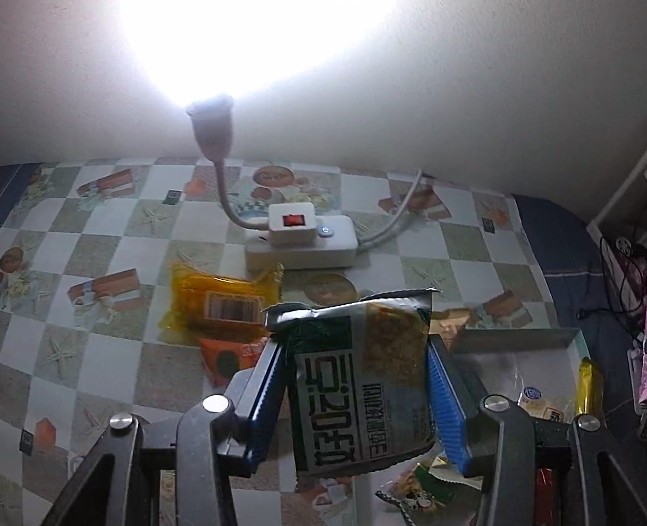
Estimate the distance from the camera to the spot at (x=108, y=249).
31.7 centimetres
Estimate the distance from the camera to the spot at (x=437, y=14).
27.0 centimetres
Estimate the distance from the camera to the spot at (x=433, y=490).
20.2 centimetres
Estimate the distance from the camera to the spot at (x=148, y=453).
6.3 centimetres
Estimate the distance from the camera to the spot at (x=191, y=233).
34.7 centimetres
Estimate the distance from the camera to the spot at (x=495, y=122).
37.9 centimetres
